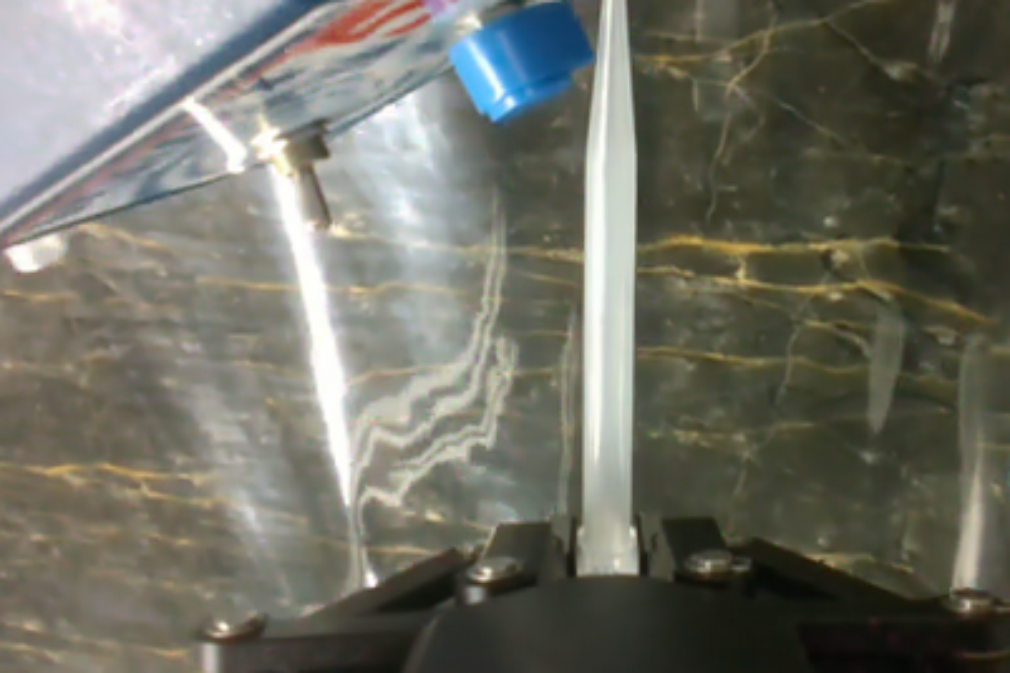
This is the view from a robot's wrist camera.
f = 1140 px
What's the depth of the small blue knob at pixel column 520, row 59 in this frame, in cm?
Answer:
That's 20.2 centimeters.
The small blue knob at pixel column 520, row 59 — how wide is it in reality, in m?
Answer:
My estimate is 0.016 meters.
